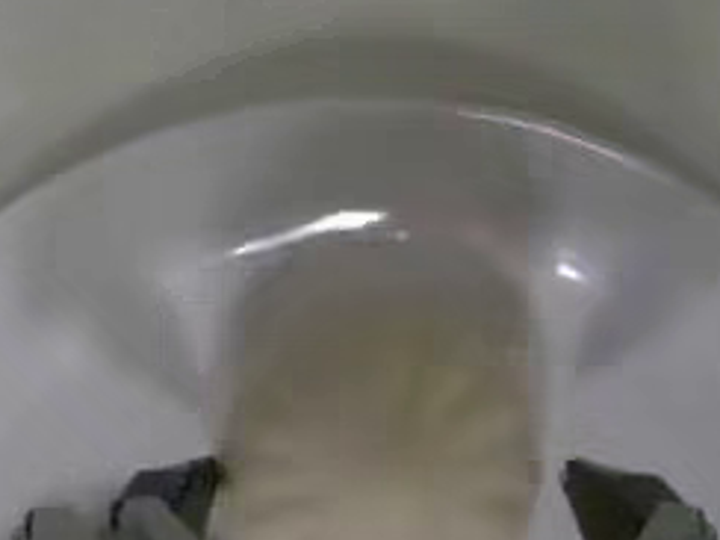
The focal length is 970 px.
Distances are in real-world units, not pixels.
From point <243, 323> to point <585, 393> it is nine centimetres.
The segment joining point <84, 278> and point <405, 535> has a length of ten centimetres.
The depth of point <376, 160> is twenty-four centimetres.
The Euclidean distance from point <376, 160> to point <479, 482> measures nine centimetres.
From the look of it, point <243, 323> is twenty-four centimetres from the camera.
